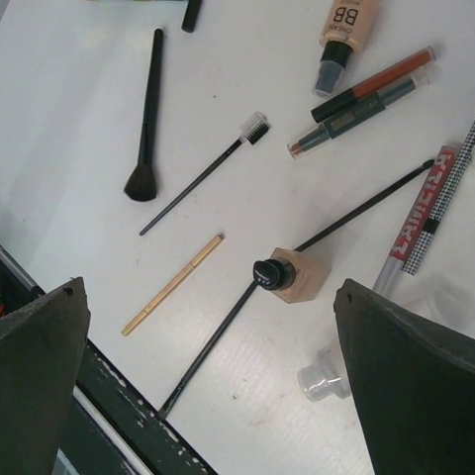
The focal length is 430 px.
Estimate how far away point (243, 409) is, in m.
0.383
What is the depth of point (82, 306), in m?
0.142
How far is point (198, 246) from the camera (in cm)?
42.2
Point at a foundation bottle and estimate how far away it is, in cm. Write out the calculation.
Position in the image: (290, 274)
Edge pixels: (278, 296), (300, 252)
Span in the image = √((300 − 278)² + (296 − 252)²) = 49 px
Real span ≈ 3.6 cm
Depth = focal length × real span / span in the image = 430 × 3.6 / 49 = 31.6 cm
